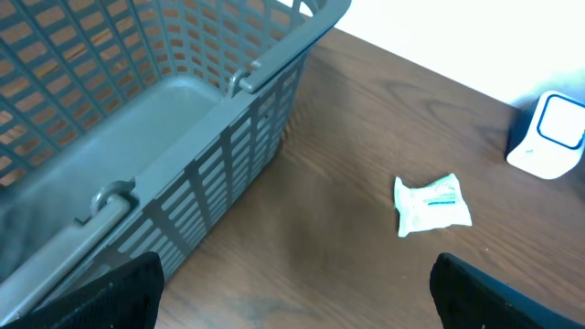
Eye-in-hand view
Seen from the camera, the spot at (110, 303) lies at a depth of 0.07 metres.
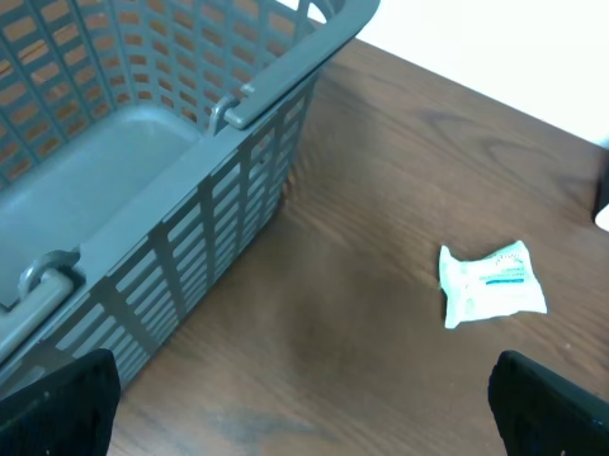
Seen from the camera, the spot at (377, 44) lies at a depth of 0.65 metres.
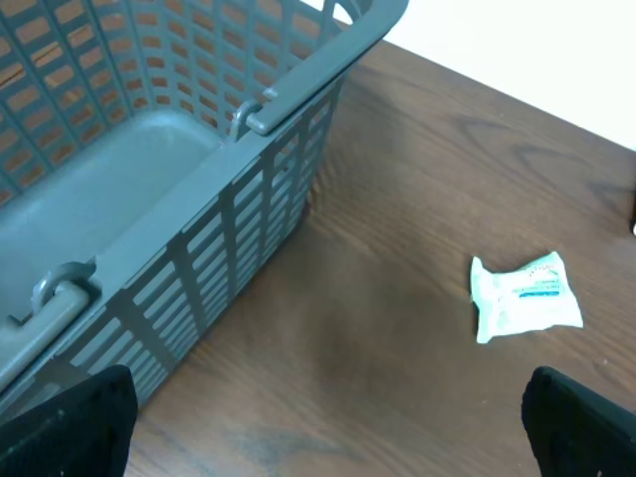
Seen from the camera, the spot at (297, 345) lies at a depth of 0.42 metres.
